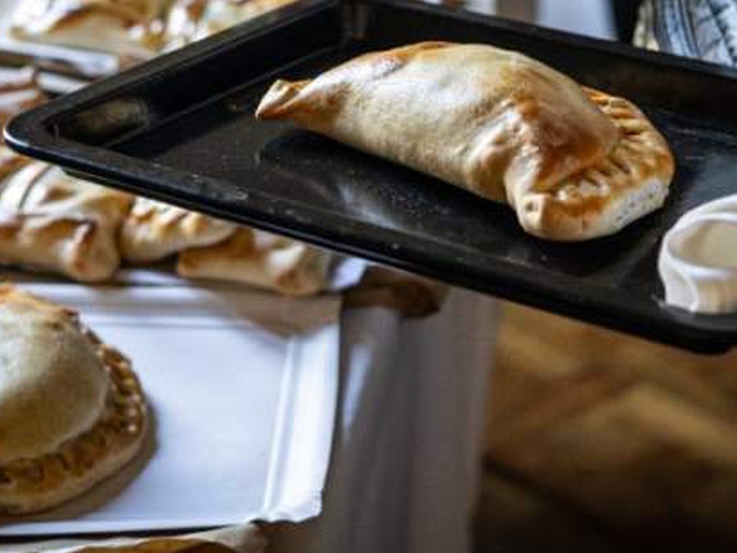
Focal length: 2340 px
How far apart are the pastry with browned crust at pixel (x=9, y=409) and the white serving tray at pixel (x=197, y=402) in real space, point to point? ~104 mm
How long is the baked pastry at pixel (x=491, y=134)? ~180 mm
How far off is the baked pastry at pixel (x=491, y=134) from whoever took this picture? ~1031 mm
